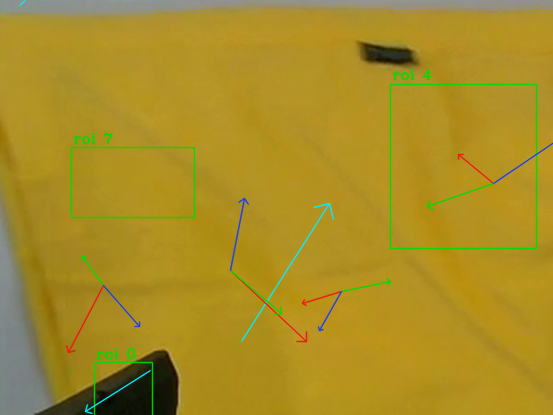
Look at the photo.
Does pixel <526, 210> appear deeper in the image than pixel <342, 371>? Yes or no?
Yes.
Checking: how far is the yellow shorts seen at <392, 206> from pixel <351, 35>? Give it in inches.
4.7
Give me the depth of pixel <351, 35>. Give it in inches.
18.6
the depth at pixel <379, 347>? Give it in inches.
15.3
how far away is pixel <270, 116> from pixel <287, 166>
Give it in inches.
1.3
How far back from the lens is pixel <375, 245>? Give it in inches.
16.2
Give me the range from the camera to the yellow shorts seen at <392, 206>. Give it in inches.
16.7
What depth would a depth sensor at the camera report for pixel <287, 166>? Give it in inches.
16.5
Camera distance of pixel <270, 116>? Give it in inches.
16.9
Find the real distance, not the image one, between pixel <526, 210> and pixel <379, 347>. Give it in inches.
5.7
